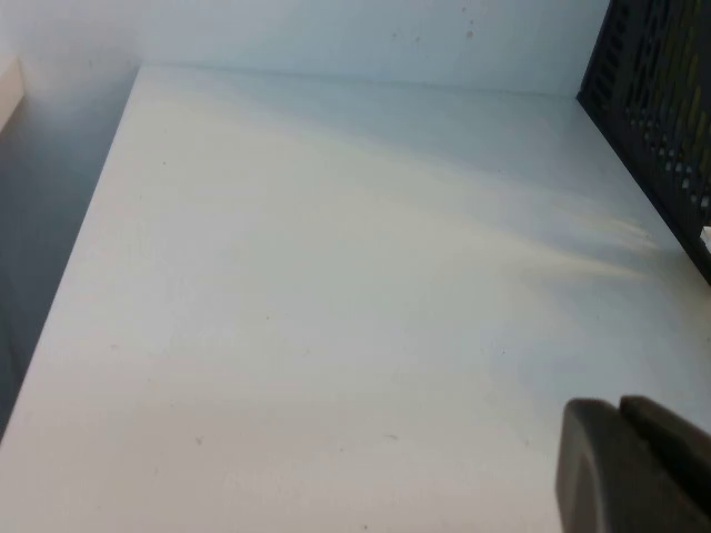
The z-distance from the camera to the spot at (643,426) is 10 cm.
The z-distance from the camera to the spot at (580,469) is 10 cm.
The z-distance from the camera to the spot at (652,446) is 9 cm.
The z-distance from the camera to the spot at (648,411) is 10 cm.
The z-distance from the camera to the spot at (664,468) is 9 cm.
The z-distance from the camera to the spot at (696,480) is 9 cm.
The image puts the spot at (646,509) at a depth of 8 cm.
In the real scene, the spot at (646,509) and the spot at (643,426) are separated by 2 cm, point to point.
